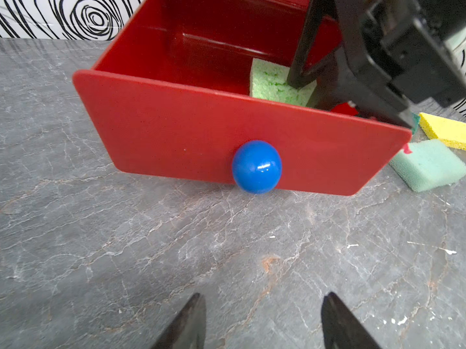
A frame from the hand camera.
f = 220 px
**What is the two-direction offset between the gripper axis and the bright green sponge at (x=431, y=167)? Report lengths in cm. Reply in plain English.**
The alignment correction needed for the bright green sponge at (x=431, y=167) in the gripper frame is 25.1 cm to the right and 4.4 cm down.

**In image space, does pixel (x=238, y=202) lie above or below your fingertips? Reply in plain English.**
Pixel (x=238, y=202) appears above the fingertips in the photo.

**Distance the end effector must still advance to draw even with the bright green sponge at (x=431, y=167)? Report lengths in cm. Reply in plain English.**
To be level with the bright green sponge at (x=431, y=167), the gripper must still advance 23.1 cm.

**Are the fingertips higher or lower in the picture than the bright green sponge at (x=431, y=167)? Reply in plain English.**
In the picture, the fingertips appear lower than the bright green sponge at (x=431, y=167).

